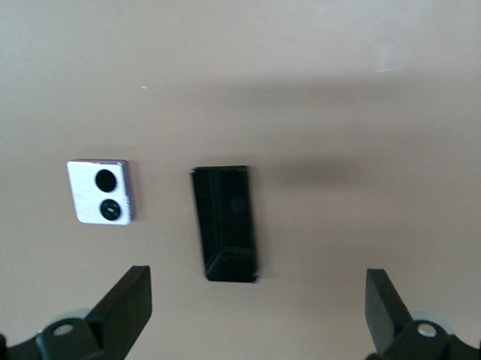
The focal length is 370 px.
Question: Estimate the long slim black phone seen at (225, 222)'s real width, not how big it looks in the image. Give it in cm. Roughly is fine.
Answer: Roughly 7 cm.

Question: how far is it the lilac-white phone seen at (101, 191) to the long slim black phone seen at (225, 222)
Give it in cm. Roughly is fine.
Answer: About 17 cm apart.

